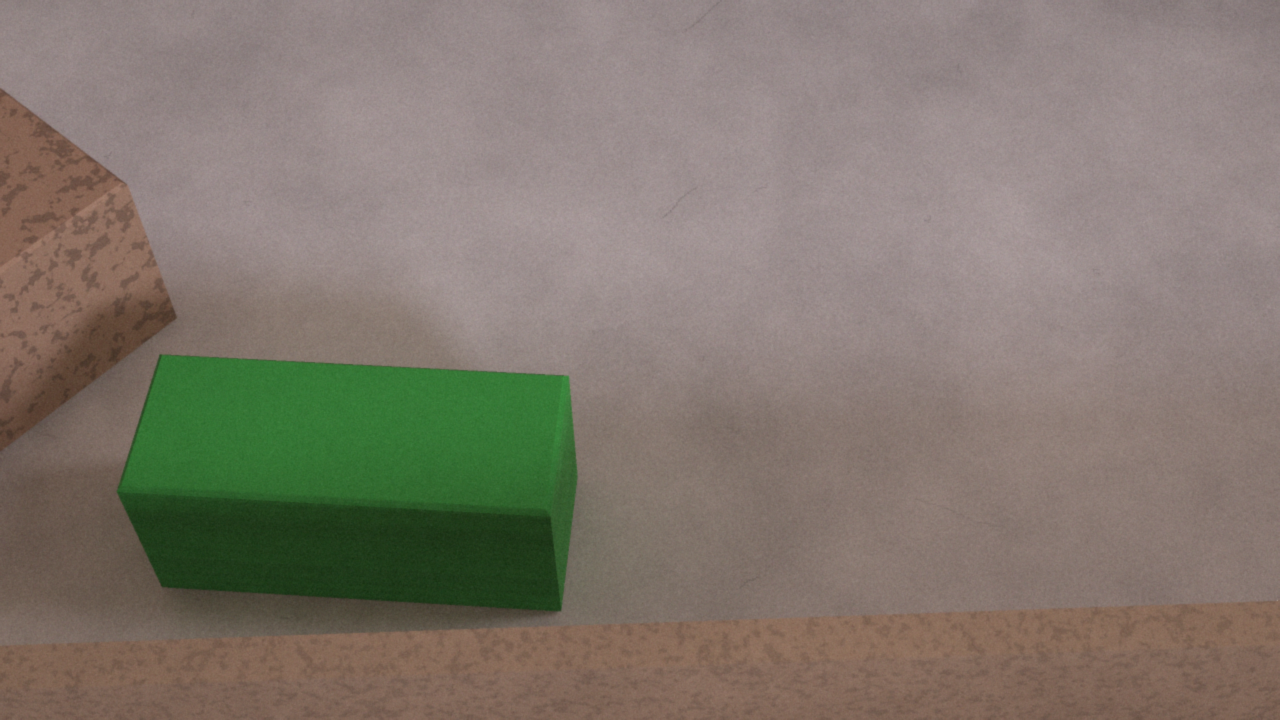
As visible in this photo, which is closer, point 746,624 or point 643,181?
point 746,624

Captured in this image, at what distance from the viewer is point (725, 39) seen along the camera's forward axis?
1.506 ft

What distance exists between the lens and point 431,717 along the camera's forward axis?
276 mm

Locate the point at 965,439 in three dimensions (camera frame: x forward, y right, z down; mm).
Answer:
(379, 72, 17)

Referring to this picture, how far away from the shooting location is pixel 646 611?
13.97 inches

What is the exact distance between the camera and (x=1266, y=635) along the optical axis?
26.5 centimetres

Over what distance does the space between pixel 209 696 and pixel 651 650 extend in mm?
69

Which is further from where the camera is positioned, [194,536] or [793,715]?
[194,536]

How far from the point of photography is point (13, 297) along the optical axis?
1.179ft

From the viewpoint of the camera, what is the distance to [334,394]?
34.2 cm

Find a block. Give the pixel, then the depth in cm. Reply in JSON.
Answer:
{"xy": [355, 481], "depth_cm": 33.0}

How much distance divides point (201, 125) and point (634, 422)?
0.480 feet

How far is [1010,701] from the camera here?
0.277 metres

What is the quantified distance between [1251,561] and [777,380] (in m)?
0.108

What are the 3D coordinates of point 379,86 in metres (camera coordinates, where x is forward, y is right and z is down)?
(0.451, -0.068, -0.071)

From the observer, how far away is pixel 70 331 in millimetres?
378

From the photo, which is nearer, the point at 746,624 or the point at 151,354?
the point at 746,624

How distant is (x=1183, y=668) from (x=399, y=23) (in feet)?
0.928
